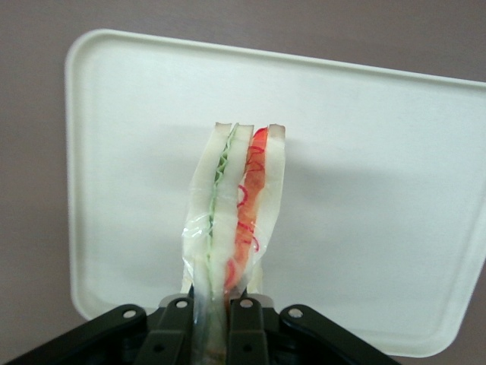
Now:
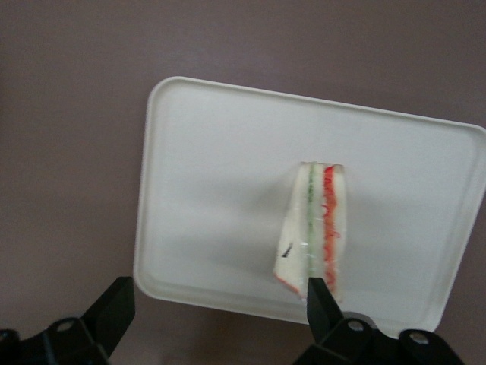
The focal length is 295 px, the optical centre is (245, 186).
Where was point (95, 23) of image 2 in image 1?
out of view
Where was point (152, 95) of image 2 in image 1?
[70, 58]
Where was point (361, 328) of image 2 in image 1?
on the gripper
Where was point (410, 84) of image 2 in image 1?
[425, 32]
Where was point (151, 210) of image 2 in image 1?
[88, 216]
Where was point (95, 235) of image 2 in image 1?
[16, 252]
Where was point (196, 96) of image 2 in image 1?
[134, 59]
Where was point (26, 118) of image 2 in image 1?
out of view
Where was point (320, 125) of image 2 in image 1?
[306, 93]
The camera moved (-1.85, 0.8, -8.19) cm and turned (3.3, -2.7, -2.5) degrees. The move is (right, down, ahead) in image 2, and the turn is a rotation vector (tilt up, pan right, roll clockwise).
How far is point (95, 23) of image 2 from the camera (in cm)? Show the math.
In image 1: out of view, so can't triangulate
Depth ≈ 31.3 cm
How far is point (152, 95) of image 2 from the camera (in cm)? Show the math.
In image 1: (70, 58)
Lens distortion: small
Corrected for the turn = (70, 58) rotated by (-3.3, 2.7, 2.5) degrees = (97, 74)
Disparity in x = 97 − 152 = -55 px
Pixels from centre = 97 − 245 = -148 px
Depth = (focal length × move right − pixels from centre × move ahead) ÷ disparity = (295 × (-1.85) − (-148) × (-8.19)) ÷ (-55) = (-545.75 − 1212.12) ÷ (-55) = -1757.87 ÷ (-55) = 32.0 cm
